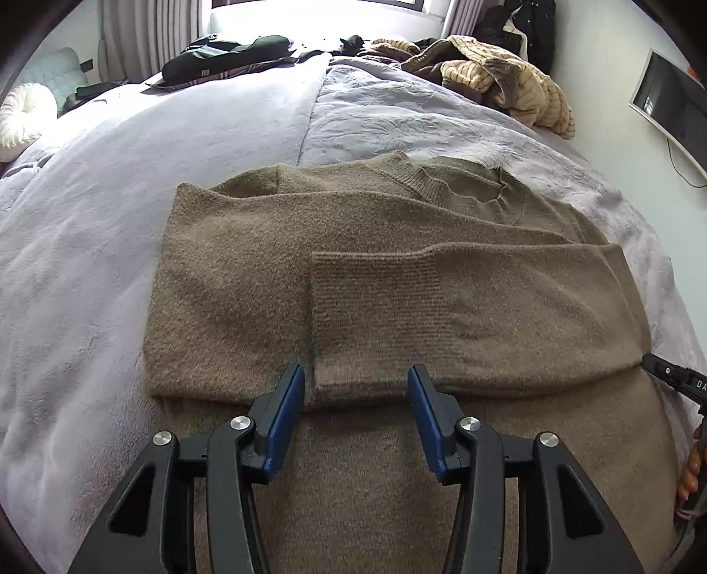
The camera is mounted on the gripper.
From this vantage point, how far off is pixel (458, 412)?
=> 8.4 centimetres
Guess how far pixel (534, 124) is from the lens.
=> 48.2 centimetres
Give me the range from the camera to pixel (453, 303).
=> 15.2 centimetres
